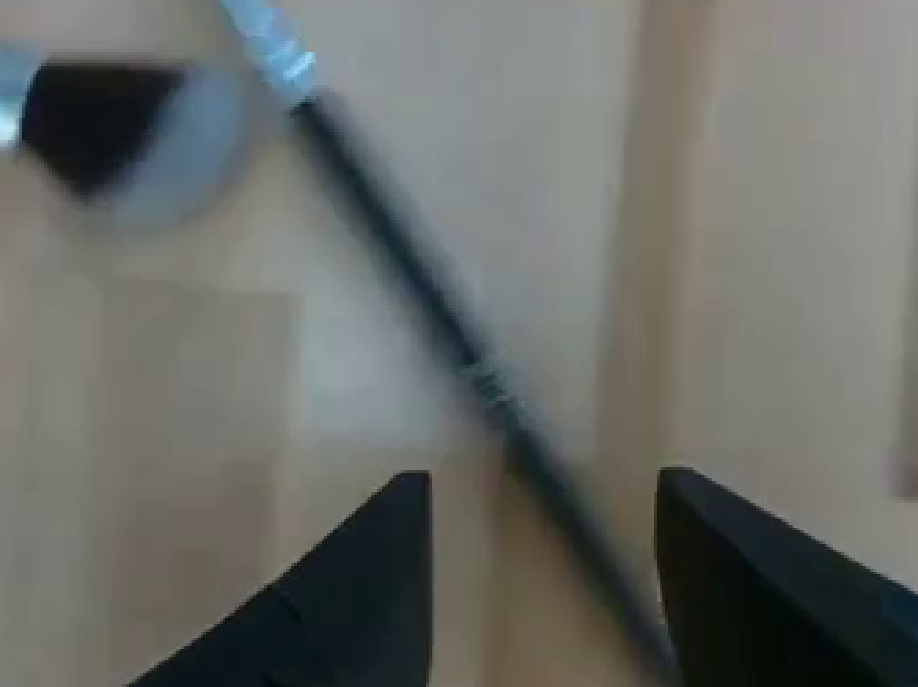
| the brush at (130, 127) horizontal side vs hand | Left. |
| the brush at (130, 127) along-axis offset from the fingertips | 30 millimetres. |
